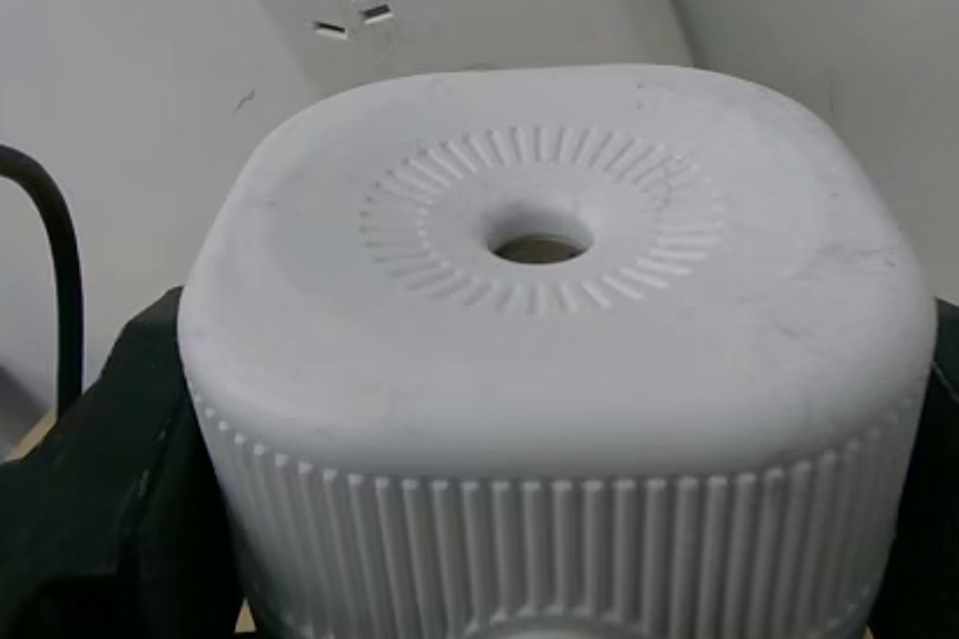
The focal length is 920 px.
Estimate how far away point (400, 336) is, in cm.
6.2
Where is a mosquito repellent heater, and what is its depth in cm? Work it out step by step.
Pixel: (556, 350)
Endpoints: (197, 409), (918, 409)
Span in pixels = 918 - 197 = 721 px
Actual span ≈ 5.0 cm
Distance from the camera = focal length · actual span / span in pixels = 920 · 5.0 / 721 = 6.4 cm
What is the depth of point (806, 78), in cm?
20.1
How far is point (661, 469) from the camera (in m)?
0.056
